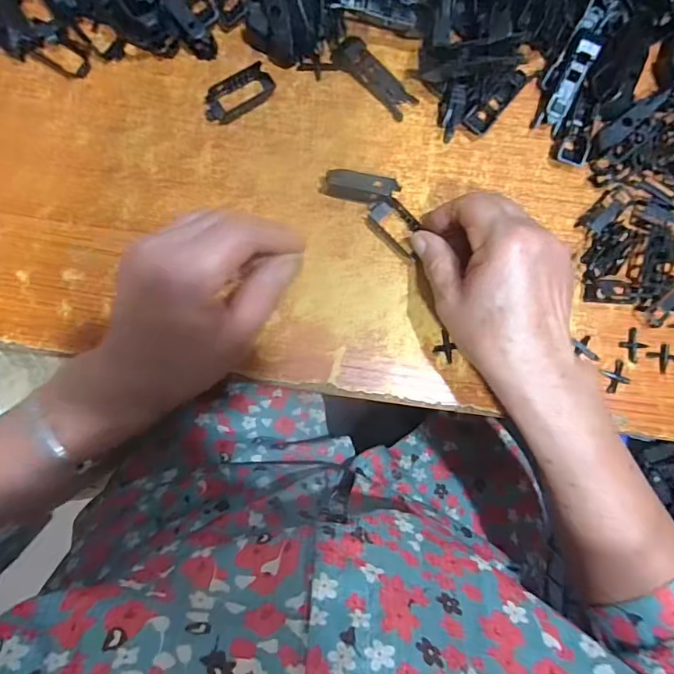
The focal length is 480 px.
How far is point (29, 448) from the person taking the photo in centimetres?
24.6

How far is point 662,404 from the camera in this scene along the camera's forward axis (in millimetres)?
335

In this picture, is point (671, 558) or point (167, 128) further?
point (167, 128)

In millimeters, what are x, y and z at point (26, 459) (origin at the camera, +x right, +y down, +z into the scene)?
(-157, 62, 244)

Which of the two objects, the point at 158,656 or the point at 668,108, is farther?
the point at 668,108

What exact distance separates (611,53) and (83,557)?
1.658 ft

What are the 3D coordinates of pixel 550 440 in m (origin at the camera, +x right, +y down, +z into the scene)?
(0.117, 0.056, 0.263)

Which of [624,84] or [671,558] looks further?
[624,84]

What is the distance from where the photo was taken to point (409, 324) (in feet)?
1.09

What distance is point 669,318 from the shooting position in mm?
336

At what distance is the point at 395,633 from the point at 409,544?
0.06 meters

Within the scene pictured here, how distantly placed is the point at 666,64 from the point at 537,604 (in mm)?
373

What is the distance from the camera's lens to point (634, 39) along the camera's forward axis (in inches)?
13.14

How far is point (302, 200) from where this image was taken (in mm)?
335

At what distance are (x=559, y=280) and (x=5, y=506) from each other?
0.32 m

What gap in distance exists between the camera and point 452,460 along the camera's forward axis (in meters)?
0.42

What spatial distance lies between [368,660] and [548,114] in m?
0.35

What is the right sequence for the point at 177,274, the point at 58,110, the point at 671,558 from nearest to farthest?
the point at 177,274
the point at 671,558
the point at 58,110

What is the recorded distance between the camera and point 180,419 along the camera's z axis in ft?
1.29

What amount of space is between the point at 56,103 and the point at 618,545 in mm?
450

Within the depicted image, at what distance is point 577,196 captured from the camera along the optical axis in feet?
1.13

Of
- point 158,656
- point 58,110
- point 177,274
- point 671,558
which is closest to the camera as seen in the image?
point 158,656

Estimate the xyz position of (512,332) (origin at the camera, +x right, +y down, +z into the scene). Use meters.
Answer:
(0.094, -0.003, 0.259)
